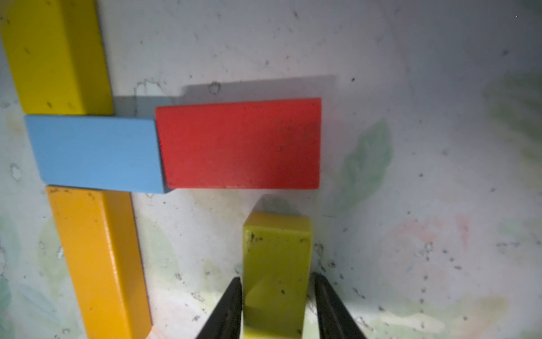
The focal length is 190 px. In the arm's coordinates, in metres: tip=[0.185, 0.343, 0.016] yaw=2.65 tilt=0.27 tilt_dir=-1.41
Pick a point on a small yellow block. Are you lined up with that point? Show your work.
Small yellow block: at (277, 263)
Where the gripper would land: (273, 282)
Error right in the image ≈ 0.003 m
Error up in the image ≈ 0.021 m
Image right, in the arm's axes = (cos(yaw), sin(yaw)) = (cos(2.65), sin(2.65)) = (-0.882, 0.472)
Image up, in the arm's axes = (-sin(yaw), cos(yaw)) = (-0.472, -0.882)
Move = error right × image right + error up × image up = 0.003 × (-0.882, 0.472) + 0.021 × (-0.472, -0.882) = (-0.013, -0.017) m
Goal = tip + move = (0.185, 0.343) + (-0.013, -0.017) = (0.172, 0.326) m
Length of the move = √((-0.013)² + (-0.017)²) = 0.021 m
Lined up (within 0.02 m)? 0.021 ≥ 0.02, so no
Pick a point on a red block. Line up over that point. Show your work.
Red block: at (240, 143)
Where the gripper would land: (273, 282)
Error right in the image ≈ -0.010 m
Error up in the image ≈ 0.066 m
Image right, in the arm's axes = (cos(yaw), sin(yaw)) = (cos(2.65), sin(2.65)) = (-0.882, 0.472)
Image up, in the arm's axes = (-sin(yaw), cos(yaw)) = (-0.472, -0.882)
Move = error right × image right + error up × image up = -0.010 × (-0.882, 0.472) + 0.066 × (-0.472, -0.882) = (-0.022, -0.063) m
Goal = tip + move = (0.185, 0.343) + (-0.022, -0.063) = (0.163, 0.280) m
Length of the move = √((-0.022)² + (-0.063)²) = 0.067 m
Already lined up (within 0.02 m)? 0.067 ≥ 0.02, so no
